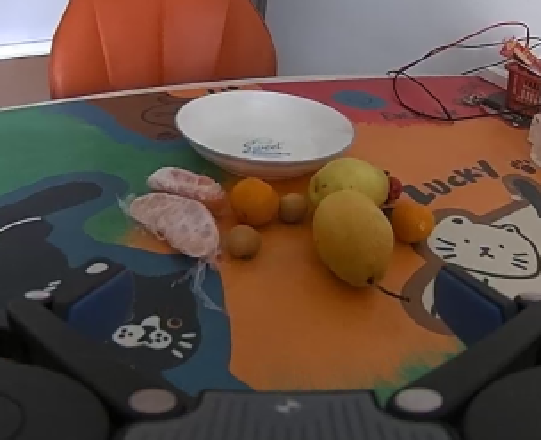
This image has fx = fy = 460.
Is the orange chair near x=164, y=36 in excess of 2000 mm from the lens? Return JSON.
{"answer": false}
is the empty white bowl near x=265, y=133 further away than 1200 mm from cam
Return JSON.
{"answer": false}
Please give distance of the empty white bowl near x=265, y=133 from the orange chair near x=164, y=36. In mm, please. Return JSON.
{"answer_mm": 497}
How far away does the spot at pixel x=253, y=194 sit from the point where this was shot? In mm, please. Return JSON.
{"answer_mm": 386}
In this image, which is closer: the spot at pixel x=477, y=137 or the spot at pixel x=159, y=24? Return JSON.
{"answer": "spot at pixel x=477, y=137"}
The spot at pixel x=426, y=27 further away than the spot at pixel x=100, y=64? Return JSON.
{"answer": true}
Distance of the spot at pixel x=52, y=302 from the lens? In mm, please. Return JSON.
{"answer_mm": 99}
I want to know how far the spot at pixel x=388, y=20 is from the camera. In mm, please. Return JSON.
{"answer_mm": 1373}
